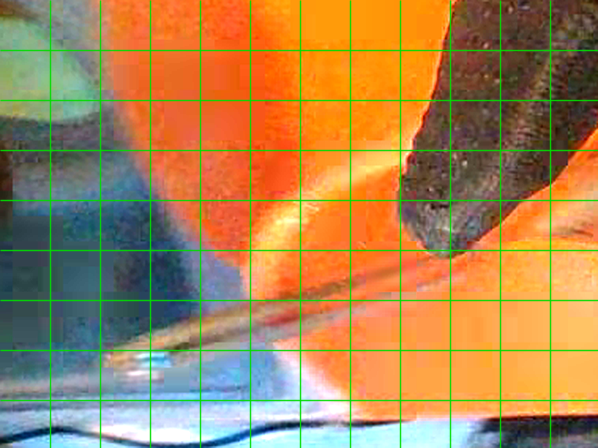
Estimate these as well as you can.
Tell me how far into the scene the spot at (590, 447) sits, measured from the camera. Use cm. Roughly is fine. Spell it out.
Forty-four centimetres
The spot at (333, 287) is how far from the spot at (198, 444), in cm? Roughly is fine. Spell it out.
Thirty-three centimetres
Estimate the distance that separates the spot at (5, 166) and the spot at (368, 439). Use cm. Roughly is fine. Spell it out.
Forty-one centimetres
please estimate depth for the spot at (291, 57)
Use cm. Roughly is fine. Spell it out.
Nineteen centimetres
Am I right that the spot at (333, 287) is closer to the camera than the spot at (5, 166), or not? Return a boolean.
False
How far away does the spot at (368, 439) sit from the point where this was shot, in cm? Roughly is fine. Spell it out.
Forty-six centimetres
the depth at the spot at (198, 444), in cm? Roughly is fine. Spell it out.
Forty-eight centimetres
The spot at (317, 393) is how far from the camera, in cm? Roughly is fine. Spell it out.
Forty-three centimetres
